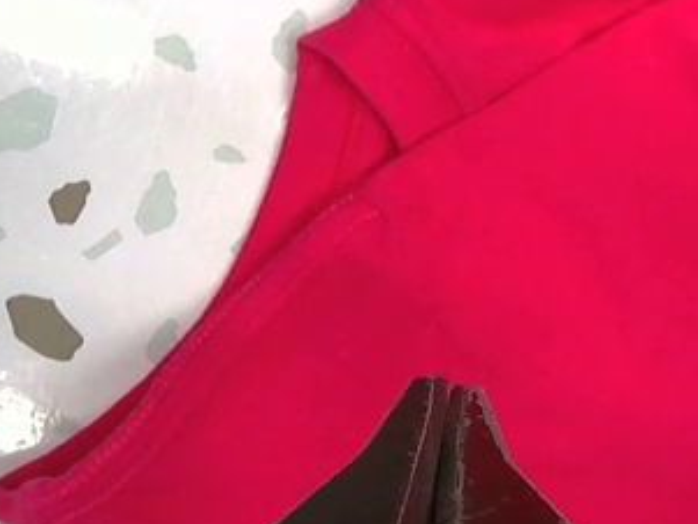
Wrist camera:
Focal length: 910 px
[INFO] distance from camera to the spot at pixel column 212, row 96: 250 millimetres.
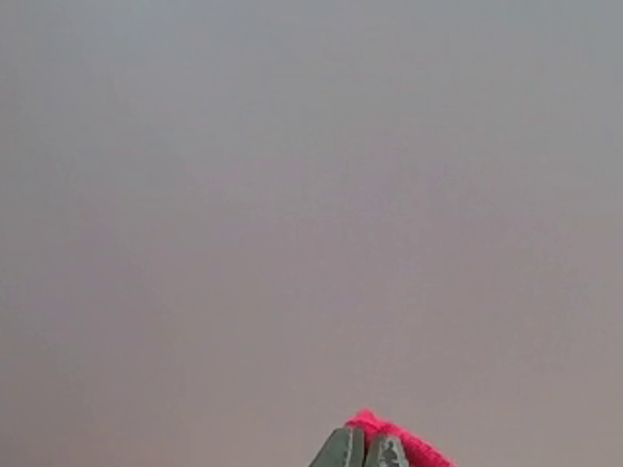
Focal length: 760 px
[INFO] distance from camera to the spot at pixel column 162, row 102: 797 millimetres.
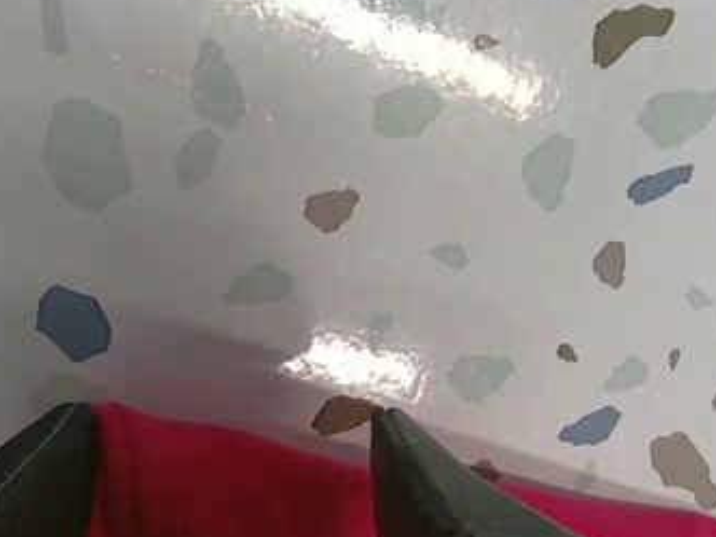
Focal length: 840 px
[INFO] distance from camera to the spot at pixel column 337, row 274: 167 millimetres.
